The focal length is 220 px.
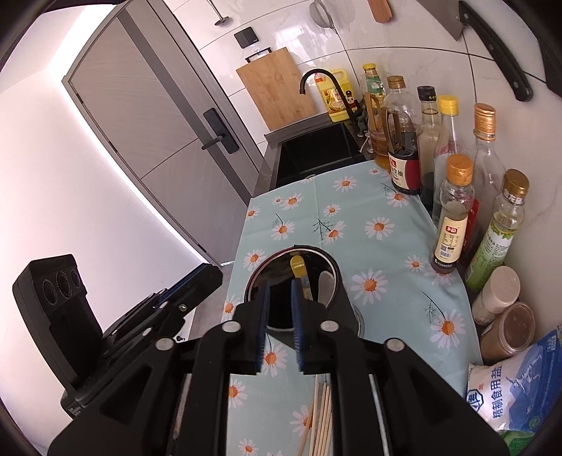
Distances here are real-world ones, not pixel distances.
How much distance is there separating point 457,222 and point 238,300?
0.427m

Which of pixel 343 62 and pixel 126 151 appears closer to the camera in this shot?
pixel 343 62

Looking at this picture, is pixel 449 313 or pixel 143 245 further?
pixel 143 245

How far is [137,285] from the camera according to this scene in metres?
1.206

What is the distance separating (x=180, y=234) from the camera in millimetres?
1636

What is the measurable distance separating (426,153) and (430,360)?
33.7cm

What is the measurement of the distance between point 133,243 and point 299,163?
1.205m

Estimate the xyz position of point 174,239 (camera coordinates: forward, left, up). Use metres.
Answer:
(1.616, 0.846, -0.052)

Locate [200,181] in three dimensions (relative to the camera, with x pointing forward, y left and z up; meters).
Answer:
(1.285, 0.498, 0.326)

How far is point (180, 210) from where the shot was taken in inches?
57.94

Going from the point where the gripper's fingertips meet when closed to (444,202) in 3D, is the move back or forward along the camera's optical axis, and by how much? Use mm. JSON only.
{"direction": "forward", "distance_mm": 85}

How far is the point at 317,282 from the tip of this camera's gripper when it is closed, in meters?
0.140

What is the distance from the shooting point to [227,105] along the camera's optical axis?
920mm

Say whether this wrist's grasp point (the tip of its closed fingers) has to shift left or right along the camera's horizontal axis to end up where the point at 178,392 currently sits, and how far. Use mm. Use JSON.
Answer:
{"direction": "left", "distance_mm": 36}

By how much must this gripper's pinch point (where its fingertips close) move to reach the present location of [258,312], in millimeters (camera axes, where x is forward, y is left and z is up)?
(-40, 10, 2)

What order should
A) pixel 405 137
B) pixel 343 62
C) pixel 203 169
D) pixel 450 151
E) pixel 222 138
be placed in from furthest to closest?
pixel 203 169
pixel 222 138
pixel 343 62
pixel 405 137
pixel 450 151

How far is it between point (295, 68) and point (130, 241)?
1.426 meters

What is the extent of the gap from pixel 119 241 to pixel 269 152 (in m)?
1.113

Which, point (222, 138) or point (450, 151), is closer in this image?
point (450, 151)

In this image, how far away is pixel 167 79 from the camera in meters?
0.791

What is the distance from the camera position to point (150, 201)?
1391mm

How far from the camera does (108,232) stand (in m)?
1.070

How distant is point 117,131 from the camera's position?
38.58 inches

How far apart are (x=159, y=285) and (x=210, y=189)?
31.09 inches

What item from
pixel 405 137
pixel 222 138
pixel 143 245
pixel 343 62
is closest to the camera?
pixel 405 137

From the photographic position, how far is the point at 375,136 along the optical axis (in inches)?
18.27

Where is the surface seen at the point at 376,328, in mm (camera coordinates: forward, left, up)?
(284, -151, -147)
